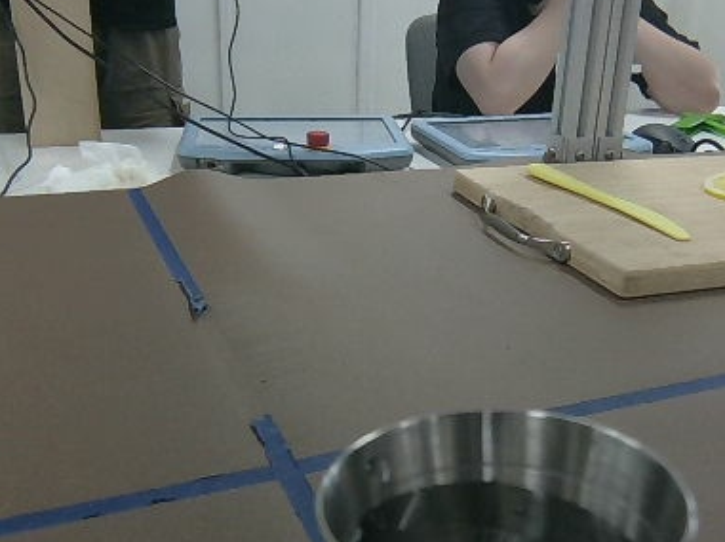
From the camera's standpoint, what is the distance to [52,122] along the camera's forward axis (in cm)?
121.9

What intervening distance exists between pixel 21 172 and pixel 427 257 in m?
0.707

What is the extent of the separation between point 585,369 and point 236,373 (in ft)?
0.546

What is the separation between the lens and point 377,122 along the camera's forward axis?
1293 mm

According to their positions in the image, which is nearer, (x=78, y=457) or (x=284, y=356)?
(x=78, y=457)

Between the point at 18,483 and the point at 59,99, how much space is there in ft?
3.188

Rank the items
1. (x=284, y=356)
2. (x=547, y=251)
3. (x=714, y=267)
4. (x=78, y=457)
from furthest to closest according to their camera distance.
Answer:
(x=547, y=251)
(x=714, y=267)
(x=284, y=356)
(x=78, y=457)

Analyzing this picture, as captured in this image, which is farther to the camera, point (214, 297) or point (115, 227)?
point (115, 227)

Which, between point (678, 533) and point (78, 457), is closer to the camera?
point (678, 533)

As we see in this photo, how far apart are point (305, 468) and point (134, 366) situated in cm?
11.8

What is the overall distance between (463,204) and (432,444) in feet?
1.572

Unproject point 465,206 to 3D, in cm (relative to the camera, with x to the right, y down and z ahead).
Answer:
(7.9, -4.9, 67.4)

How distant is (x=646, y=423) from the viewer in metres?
0.375

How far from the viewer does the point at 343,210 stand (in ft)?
2.143

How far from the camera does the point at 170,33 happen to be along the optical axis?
5.371 feet

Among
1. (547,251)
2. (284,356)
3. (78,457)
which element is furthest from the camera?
(547,251)

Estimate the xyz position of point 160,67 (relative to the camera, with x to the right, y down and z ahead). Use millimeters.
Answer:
(-359, -364, 1632)

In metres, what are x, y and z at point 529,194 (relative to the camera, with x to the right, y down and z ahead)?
(0.122, -0.055, 0.639)

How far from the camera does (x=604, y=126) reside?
30.90 inches

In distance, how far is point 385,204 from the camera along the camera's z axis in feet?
2.204

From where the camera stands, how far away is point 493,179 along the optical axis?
676 mm

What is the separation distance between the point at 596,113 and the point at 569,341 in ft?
1.251

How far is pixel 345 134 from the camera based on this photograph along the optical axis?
4.020 ft
